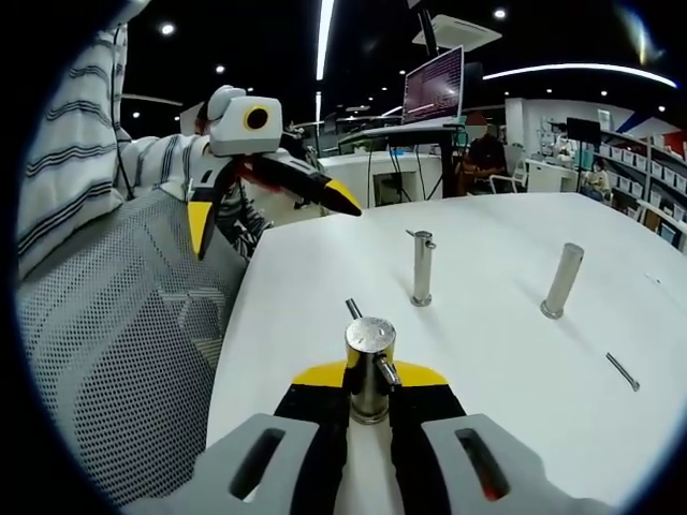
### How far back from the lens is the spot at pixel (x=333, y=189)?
~219 millimeters.

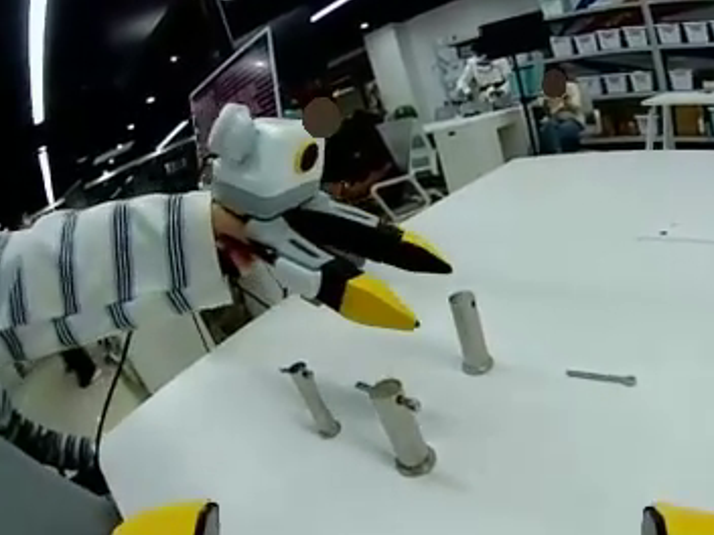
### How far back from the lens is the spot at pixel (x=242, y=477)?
~297 millimeters.

